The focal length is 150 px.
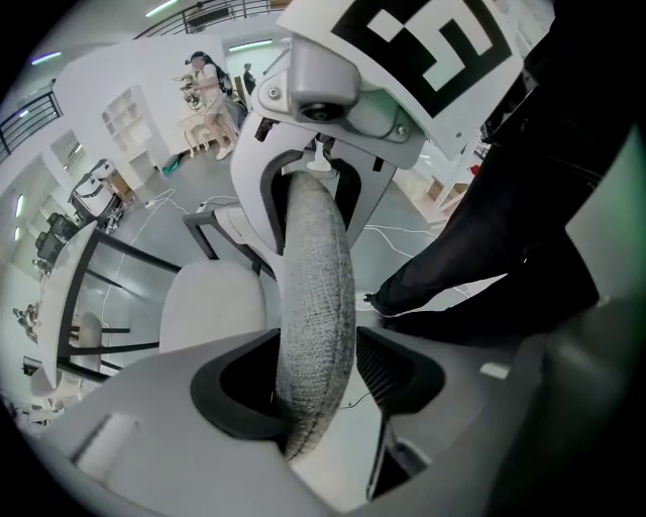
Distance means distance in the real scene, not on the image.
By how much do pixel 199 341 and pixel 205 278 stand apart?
21.6cm

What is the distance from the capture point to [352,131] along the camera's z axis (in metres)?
0.076

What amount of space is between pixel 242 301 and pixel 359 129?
502mm

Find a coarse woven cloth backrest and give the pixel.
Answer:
[315, 334]

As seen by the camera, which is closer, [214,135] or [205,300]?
[205,300]

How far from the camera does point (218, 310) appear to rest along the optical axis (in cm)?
41.9

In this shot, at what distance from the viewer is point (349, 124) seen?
0.237 ft

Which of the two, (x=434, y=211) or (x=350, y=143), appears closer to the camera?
(x=350, y=143)

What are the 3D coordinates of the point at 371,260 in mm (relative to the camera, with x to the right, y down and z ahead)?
(370, 24, 985)

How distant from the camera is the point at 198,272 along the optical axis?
0.472m

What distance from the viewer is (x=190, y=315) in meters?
0.399

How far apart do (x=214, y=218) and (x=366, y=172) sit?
408 mm

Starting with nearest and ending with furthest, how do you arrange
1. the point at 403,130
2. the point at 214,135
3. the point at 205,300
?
the point at 403,130
the point at 205,300
the point at 214,135

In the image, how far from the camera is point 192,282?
451mm

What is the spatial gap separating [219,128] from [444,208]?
12.447 ft

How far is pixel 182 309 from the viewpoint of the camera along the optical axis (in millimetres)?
403

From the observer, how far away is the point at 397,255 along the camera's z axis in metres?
0.991

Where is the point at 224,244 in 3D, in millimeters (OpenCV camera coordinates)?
(-717, -90, 1069)
